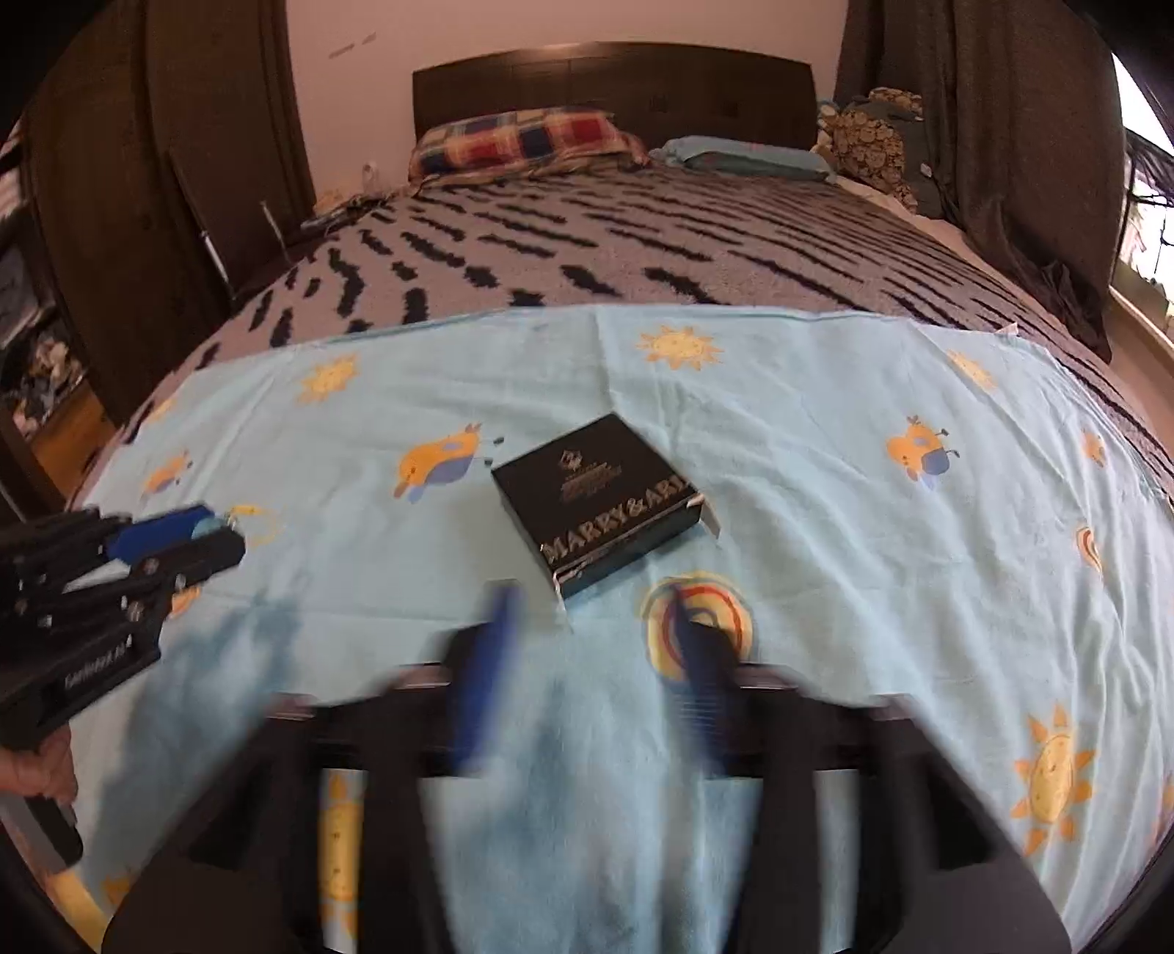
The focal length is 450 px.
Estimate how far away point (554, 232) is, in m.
0.586
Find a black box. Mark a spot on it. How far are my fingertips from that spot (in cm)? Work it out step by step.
Where the fingertips would meet: at (588, 608), depth ~ 12.9 cm
Black box: at (593, 498), depth ~ 18.9 cm
Ahead = object depth - fingertip depth = 18.9 - 12.9 = 6.0 cm
Right of the fingertips ~ 0.2 cm
Down from the fingertips ~ -3.0 cm
Total distance = sqrt(ahead**2 + right**2 + down**2) = sqrt(6.0**2 + 0.2**2 + (-3.0)**2) = 6.7 cm
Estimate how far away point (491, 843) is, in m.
0.112
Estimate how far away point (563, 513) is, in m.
0.185
